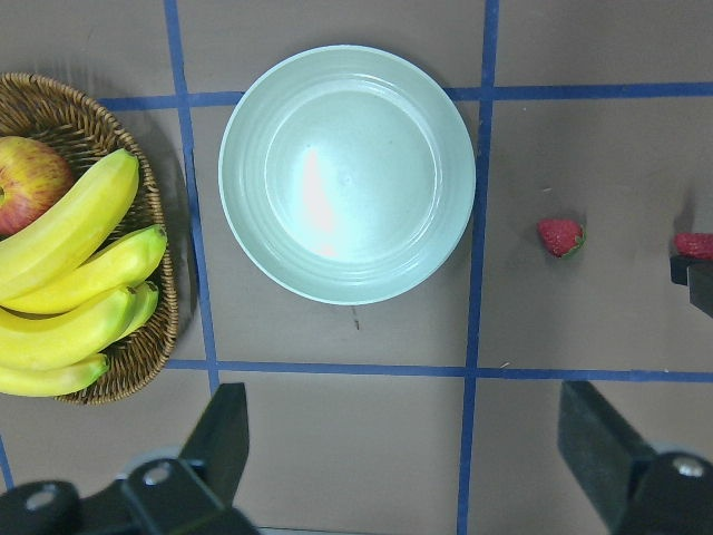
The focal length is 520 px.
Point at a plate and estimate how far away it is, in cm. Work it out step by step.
Position in the image: (348, 162)
Opposite edges: (218, 174), (475, 174)
Span in pixels = 475 - 218 = 257 px
Actual span ≈ 19.7 cm
Depth = focal length * actual span / span in pixels = 520 * 19.7 / 257 = 39.9 cm
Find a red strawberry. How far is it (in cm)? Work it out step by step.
Position in the image: (563, 234)
Opposite edges: (541, 237), (585, 237)
Span in pixels = 585 - 541 = 44 px
Actual span ≈ 3.2 cm
Depth = focal length * actual span / span in pixels = 520 * 3.2 / 44 = 37.8 cm
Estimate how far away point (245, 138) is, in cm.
40.3
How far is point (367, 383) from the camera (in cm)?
48.2
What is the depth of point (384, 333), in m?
0.46
